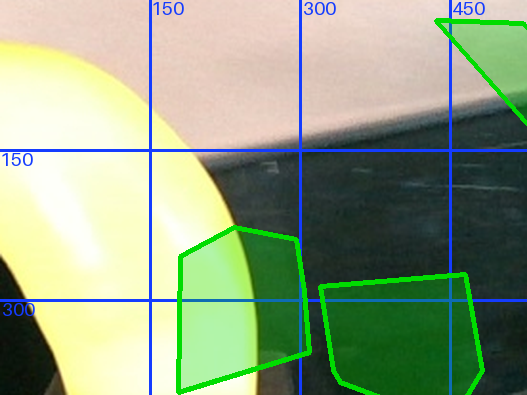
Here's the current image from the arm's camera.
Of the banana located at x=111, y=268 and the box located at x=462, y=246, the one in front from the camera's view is the banana.
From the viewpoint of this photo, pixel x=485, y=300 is 0.376m away.
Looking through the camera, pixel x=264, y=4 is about 0.350m away.
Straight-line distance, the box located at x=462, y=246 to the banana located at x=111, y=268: 0.282m.
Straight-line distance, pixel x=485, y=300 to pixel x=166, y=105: 0.184m.
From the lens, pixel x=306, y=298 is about 0.370m away.
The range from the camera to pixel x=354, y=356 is 0.375m.
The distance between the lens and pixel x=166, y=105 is 0.355m.
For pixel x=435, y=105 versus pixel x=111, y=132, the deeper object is pixel x=435, y=105.
